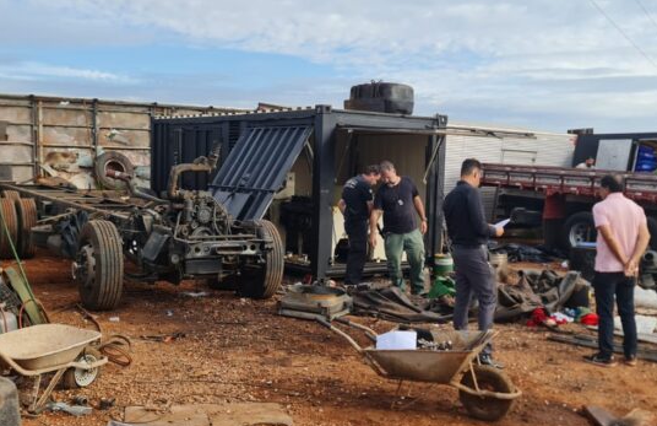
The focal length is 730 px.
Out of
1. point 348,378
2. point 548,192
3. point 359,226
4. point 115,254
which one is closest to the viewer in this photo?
point 348,378

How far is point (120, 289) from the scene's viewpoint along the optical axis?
8195 millimetres

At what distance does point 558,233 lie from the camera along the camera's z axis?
47.0 feet

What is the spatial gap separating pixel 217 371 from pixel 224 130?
22.1 feet

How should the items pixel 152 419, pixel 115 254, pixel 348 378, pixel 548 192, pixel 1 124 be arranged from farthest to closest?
1. pixel 1 124
2. pixel 548 192
3. pixel 115 254
4. pixel 348 378
5. pixel 152 419

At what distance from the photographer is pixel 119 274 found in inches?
319

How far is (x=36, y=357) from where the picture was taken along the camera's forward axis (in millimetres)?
4517

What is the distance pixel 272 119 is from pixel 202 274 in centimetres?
342

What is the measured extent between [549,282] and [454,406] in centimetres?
415

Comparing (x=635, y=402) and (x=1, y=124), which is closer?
(x=635, y=402)

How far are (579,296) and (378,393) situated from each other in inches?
158

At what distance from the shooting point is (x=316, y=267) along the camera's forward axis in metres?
10.1

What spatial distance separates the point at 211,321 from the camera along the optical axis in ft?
26.3

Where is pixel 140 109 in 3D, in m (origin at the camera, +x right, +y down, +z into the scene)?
(-5.14, -2.82, 19.79)

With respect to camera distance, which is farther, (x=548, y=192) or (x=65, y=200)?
(x=548, y=192)

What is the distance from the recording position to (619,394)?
225 inches

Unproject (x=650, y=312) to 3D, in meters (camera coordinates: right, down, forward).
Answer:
(3.91, 1.21, 8.86)

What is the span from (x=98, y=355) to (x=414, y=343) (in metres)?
2.34

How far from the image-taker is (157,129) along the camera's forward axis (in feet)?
49.4

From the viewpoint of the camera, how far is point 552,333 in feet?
25.2

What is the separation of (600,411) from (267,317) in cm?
396

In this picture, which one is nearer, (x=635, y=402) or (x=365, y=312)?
(x=635, y=402)

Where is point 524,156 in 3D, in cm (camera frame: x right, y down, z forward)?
(528, -152, 1960)
